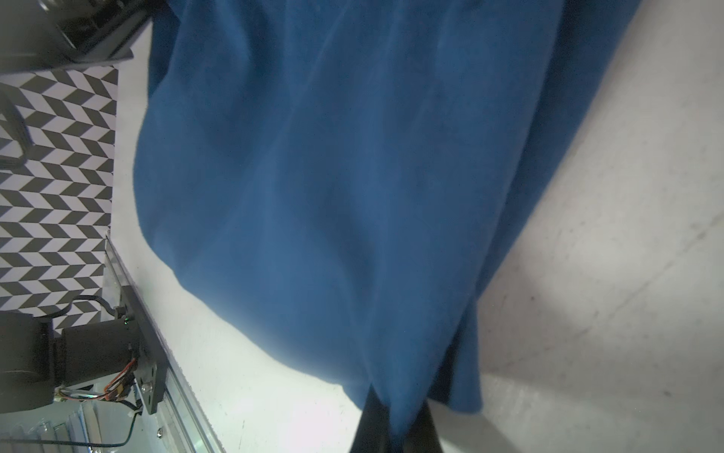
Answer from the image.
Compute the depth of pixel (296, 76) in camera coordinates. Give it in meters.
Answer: 0.104m
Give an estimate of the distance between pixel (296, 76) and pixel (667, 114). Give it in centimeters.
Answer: 11.6cm
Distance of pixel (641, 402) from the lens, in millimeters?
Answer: 65mm
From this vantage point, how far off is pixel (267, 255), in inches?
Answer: 4.3in
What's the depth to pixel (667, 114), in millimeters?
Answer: 61mm
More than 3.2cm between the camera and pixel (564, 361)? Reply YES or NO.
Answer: YES
